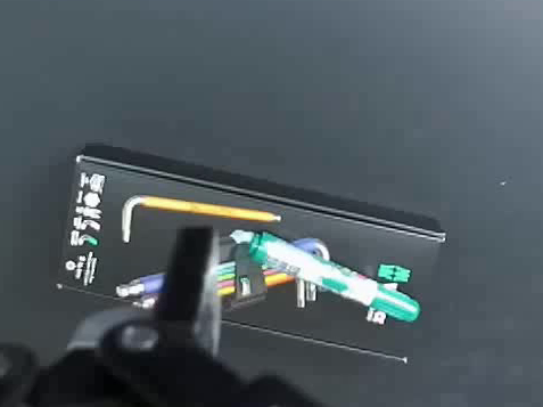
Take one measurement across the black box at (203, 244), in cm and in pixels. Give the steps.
True size ≈ 24.7 cm
Opposite edges: (64, 213), (430, 295)
Size in pixels = √((430 - 64)² + (295 - 213)²) = 375 px
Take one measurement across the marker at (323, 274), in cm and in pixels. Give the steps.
True size ≈ 13.2 cm
Opposite edges: (231, 234), (417, 315)
Size in pixels = √((417 - 231)² + (315 - 234)²) = 203 px
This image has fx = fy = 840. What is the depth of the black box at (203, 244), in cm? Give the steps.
Depth = focal length × true size / size in pixels = 840 × 24.7 / 375 = 55.3 cm
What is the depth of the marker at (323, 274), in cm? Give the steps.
Depth = focal length × true size / size in pixels = 840 × 13.2 / 203 = 54.6 cm
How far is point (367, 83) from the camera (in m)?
0.550
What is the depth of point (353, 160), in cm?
56.5
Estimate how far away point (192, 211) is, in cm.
54.0
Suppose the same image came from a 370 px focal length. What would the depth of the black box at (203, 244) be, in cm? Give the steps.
Depth = focal length × true size / size in pixels = 370 × 24.7 / 375 = 24.4 cm
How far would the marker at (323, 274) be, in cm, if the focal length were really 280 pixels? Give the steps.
Depth = focal length × true size / size in pixels = 280 × 13.2 / 203 = 18.2 cm
